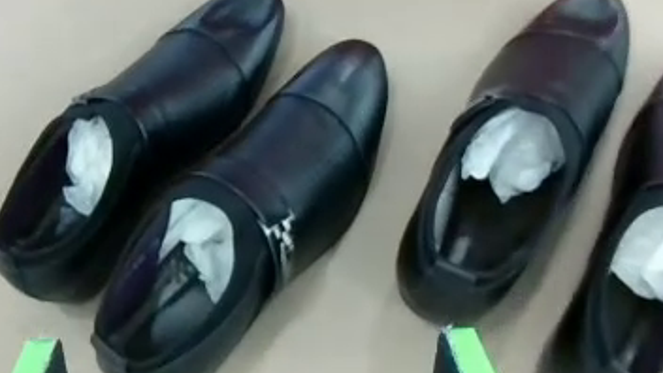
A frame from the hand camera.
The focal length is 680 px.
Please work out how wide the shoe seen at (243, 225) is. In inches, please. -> 3.5
